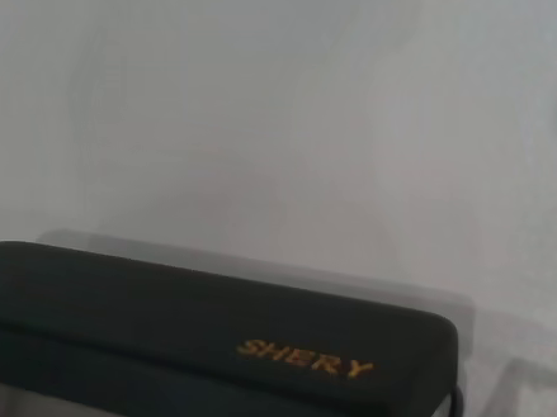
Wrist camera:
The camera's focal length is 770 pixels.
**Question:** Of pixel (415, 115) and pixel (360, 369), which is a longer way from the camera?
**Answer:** I'd go with pixel (415, 115).

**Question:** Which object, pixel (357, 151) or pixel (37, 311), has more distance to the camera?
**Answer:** Pixel (357, 151).

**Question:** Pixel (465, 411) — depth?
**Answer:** The depth is 21.9cm.

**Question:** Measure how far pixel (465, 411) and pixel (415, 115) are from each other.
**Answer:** 9.2cm

